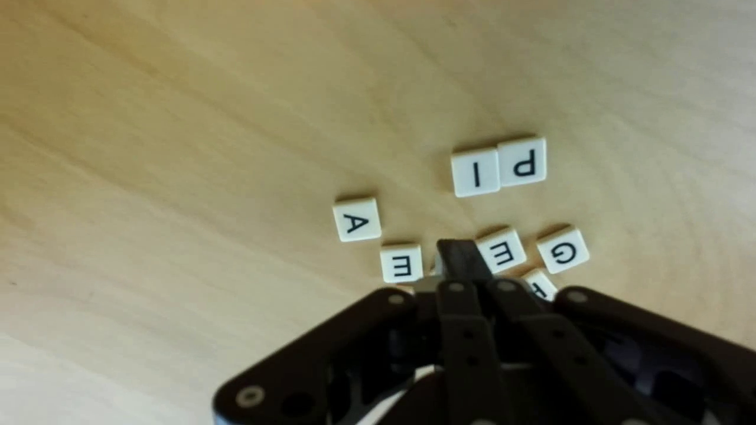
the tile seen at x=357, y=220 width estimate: 2 centimetres
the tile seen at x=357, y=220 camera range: 19 centimetres
